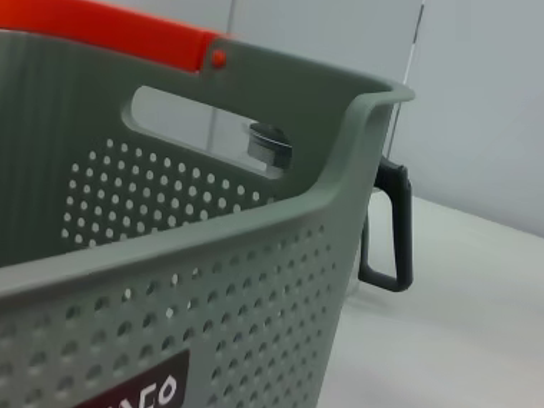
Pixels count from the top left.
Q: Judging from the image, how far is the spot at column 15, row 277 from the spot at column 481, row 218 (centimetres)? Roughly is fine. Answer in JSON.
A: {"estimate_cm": 83}
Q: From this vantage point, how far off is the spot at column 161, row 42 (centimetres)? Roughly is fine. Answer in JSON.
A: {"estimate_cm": 47}
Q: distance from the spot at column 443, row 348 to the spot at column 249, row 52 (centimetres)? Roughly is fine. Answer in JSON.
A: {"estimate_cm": 28}
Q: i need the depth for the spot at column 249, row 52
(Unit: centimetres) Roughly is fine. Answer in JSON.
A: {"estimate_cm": 44}
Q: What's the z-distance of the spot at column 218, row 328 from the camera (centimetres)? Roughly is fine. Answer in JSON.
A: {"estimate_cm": 29}
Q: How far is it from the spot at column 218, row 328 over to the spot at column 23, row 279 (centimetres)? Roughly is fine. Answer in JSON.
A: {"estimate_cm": 10}
